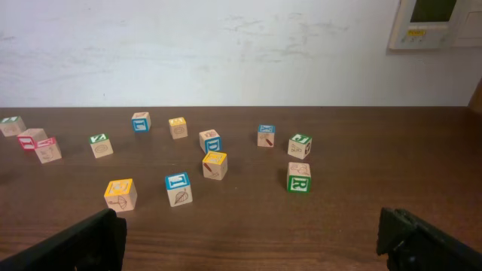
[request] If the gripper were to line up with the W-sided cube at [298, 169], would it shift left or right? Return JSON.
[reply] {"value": "right"}
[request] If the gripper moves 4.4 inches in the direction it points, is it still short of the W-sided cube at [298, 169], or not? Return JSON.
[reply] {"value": true}
